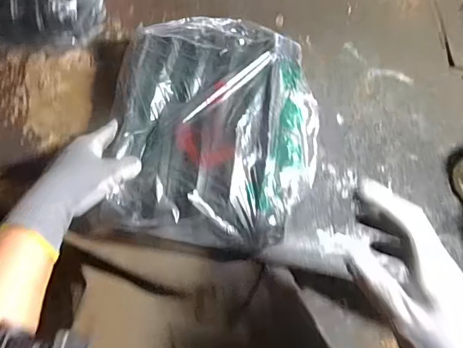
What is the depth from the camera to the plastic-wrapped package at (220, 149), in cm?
49.4
